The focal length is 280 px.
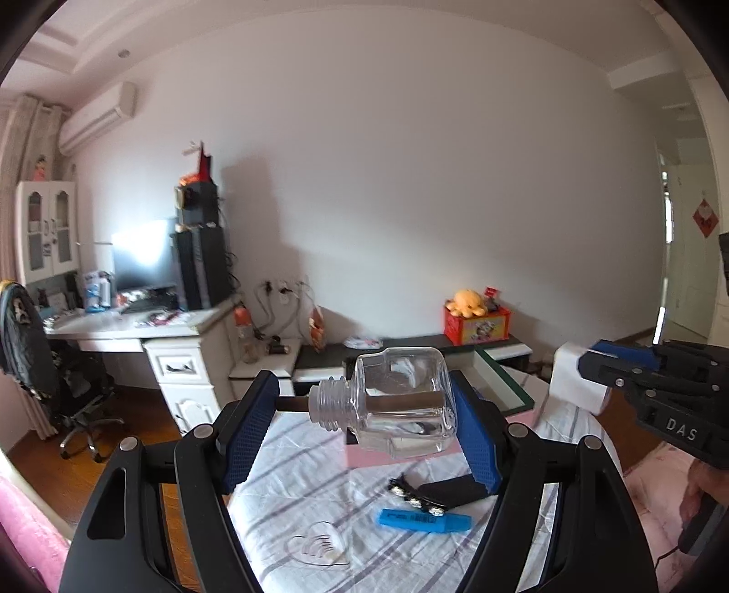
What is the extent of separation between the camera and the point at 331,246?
1422 millimetres

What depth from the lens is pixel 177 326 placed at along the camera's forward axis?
0.929 metres

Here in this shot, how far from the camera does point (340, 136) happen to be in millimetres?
1296

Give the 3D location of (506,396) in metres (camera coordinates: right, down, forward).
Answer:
(0.256, 0.165, 0.414)

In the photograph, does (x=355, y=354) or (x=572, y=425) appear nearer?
(x=572, y=425)

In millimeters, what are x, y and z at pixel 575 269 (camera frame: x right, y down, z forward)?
(1520, -217, 1523)

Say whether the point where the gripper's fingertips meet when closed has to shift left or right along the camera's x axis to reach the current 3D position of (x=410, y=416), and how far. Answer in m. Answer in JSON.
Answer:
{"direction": "right", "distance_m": 0.021}

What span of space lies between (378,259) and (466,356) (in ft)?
3.152

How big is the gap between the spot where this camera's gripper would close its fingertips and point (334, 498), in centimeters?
25.6

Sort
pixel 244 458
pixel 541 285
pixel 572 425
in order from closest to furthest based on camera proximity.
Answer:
pixel 244 458
pixel 572 425
pixel 541 285

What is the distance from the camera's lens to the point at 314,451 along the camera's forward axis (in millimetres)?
363

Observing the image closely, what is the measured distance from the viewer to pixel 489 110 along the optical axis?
1.279 metres

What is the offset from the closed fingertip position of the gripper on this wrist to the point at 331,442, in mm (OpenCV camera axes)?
(-39, 180, 255)

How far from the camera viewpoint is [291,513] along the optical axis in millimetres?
253

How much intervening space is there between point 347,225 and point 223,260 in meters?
0.658

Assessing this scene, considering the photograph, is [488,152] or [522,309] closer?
[488,152]

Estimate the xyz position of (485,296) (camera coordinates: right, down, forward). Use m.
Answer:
(0.736, -0.024, 1.511)

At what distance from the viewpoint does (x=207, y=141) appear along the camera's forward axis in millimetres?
1245

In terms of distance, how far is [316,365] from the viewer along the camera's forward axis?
4.248 feet

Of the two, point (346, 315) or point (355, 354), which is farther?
point (346, 315)

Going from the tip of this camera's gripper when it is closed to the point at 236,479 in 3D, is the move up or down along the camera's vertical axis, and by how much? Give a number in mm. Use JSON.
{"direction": "down", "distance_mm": 17}

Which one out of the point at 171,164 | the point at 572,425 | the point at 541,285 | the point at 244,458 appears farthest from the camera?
the point at 541,285

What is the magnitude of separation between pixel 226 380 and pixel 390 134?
1462 millimetres

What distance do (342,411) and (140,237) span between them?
1.677 m

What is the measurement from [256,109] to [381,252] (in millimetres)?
1083

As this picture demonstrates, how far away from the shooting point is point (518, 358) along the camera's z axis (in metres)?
1.236

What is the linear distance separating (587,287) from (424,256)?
1356mm
